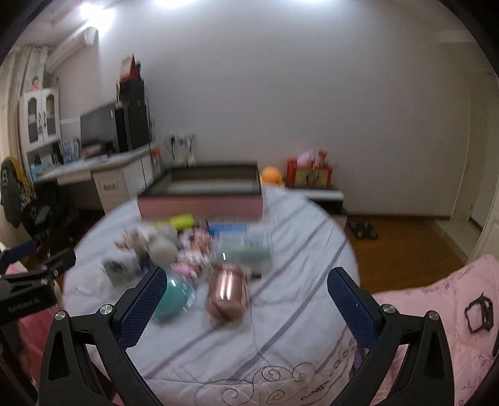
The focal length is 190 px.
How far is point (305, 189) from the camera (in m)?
1.321
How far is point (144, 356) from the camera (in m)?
0.144
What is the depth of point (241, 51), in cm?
107.9
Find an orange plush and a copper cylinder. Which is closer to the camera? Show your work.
Orange plush: at (271, 175), depth: about 126.7 cm
Copper cylinder: at (227, 299), depth: about 19.3 cm
Compare the depths: 19.3 < 126.7
Closer: copper cylinder
